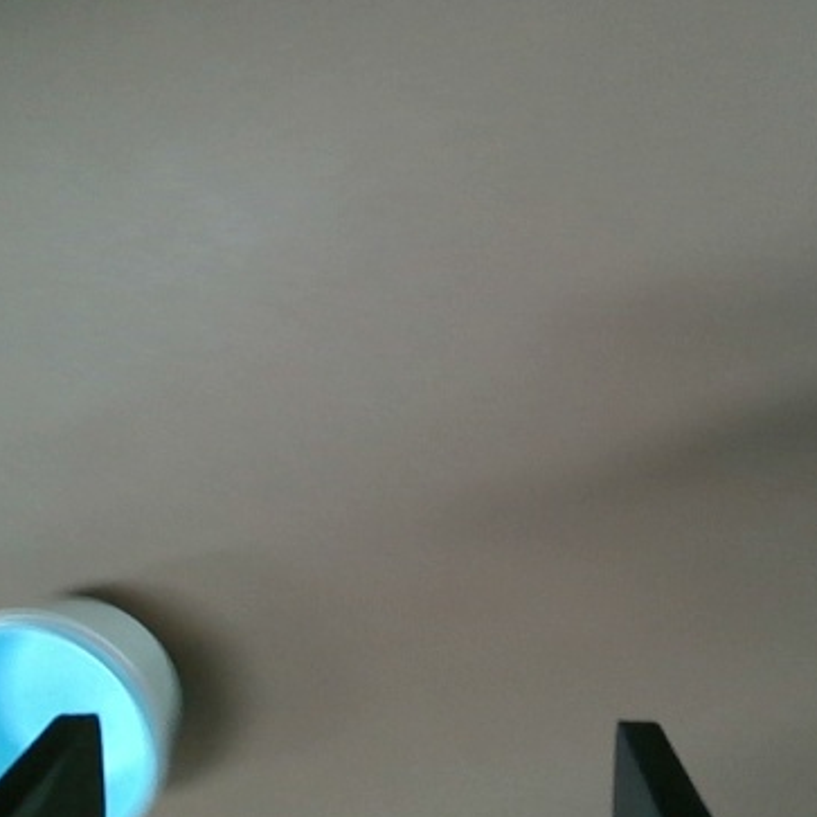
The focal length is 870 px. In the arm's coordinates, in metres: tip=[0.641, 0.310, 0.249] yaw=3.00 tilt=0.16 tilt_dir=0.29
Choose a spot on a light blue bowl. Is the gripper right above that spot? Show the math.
Light blue bowl: at (30, 665)
Where the gripper would land: (475, 449)
Gap right in the picture: about -0.227 m
Gap up in the picture: about -0.114 m
Picture right, in the arm's axes = (cos(yaw), sin(yaw)) = (cos(3.00), sin(3.00)) = (-0.990, 0.141)
Picture up, in the arm's axes = (-sin(yaw), cos(yaw)) = (-0.141, -0.990)
Move = gap right * picture right + gap up * picture up = -0.227 * (-0.990, 0.141) + (-0.114) * (-0.141, -0.990) = (0.241, 0.081) m
Target = tip + move = (0.641, 0.310) + (0.241, 0.081) = (0.882, 0.391) m
Distance to move = sqrt(0.241^2 + 0.081^2) = 0.254 m
Lined up (within 0.02 m)? 0.254 >= 0.02, so no
